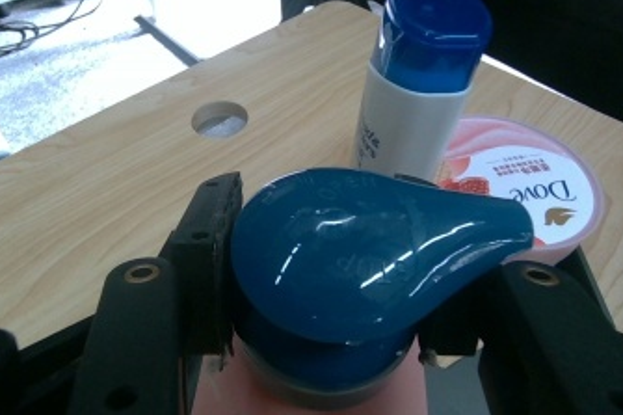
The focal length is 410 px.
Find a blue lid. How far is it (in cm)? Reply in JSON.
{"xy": [436, 30], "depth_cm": 12.6}
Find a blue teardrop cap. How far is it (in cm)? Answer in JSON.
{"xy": [359, 244], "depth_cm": 7.1}
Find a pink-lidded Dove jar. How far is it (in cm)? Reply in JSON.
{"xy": [506, 160], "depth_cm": 22.0}
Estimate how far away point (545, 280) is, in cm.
7.0
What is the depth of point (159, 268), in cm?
7.4
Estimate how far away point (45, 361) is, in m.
0.065
